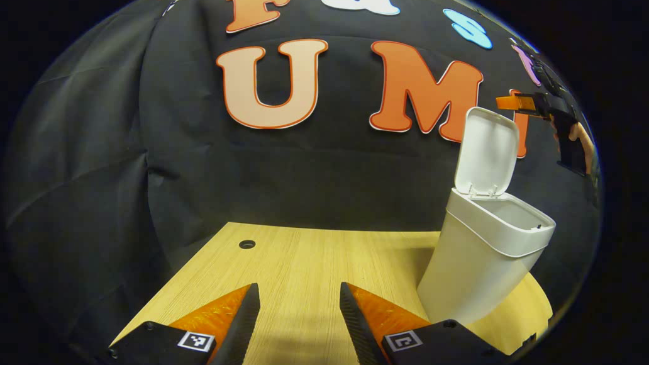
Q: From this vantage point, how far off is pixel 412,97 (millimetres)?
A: 464
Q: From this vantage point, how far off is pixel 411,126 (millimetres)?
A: 503
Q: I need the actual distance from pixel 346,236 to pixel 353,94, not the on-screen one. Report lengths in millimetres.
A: 523
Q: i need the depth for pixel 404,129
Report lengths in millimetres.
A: 506
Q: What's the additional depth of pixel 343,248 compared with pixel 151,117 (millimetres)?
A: 259
